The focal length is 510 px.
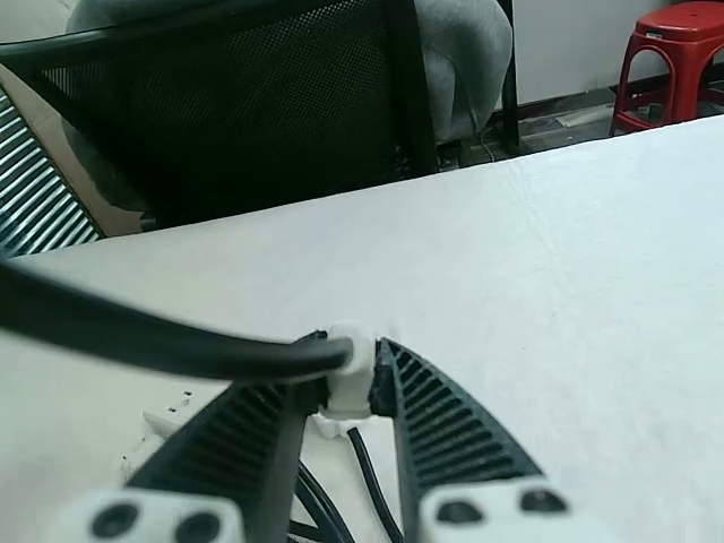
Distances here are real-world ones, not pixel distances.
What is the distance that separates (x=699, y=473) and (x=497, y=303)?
131mm

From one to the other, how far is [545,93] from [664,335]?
198.2 cm

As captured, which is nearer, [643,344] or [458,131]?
[643,344]

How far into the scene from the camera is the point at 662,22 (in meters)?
1.433

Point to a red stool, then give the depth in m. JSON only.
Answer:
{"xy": [679, 57], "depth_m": 1.379}

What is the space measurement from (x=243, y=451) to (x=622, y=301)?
0.257 m

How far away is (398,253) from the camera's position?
365 millimetres

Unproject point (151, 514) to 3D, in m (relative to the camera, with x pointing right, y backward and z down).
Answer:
(-0.031, -0.071, 0.034)

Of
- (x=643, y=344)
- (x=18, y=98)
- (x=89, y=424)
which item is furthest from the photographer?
(x=18, y=98)

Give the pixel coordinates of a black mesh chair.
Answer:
(227, 113)

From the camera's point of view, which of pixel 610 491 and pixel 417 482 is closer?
pixel 417 482

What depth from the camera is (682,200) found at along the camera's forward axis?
346 mm

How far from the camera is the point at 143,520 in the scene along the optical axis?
0.230 feet

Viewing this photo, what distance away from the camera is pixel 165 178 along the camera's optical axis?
631 millimetres

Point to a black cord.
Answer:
[146,334]

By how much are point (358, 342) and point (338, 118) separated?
500 mm

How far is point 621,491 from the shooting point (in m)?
0.209

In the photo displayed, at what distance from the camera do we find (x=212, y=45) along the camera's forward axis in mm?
490

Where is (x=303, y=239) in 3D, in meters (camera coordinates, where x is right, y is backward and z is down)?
(-0.055, -0.407, -0.026)

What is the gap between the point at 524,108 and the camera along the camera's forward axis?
2.052 m
